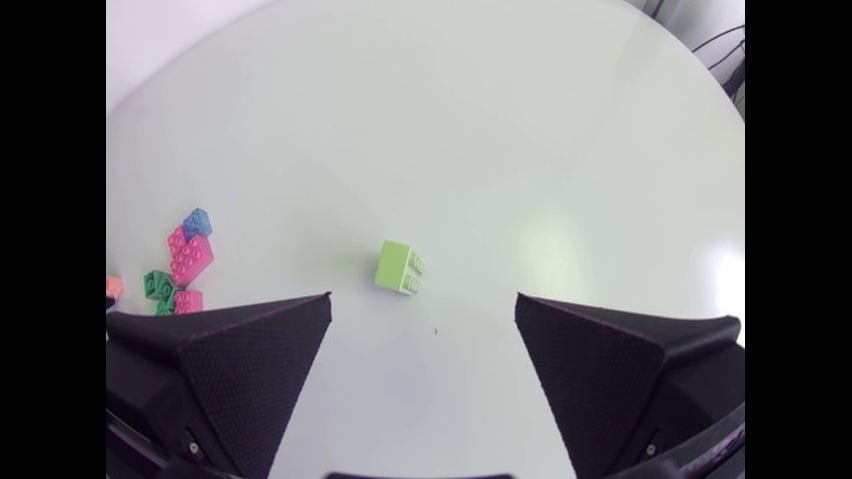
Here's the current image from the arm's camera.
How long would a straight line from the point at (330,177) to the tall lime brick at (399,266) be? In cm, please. 14.5 centimetres
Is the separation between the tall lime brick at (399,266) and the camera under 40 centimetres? Yes
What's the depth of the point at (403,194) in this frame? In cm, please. 27.8 centimetres
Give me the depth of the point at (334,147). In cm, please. 29.9 centimetres
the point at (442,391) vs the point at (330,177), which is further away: The point at (330,177)
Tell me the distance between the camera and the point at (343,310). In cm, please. 25.9 centimetres
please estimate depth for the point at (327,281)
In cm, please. 26.6 centimetres
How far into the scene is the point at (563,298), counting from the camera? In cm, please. 24.2 centimetres
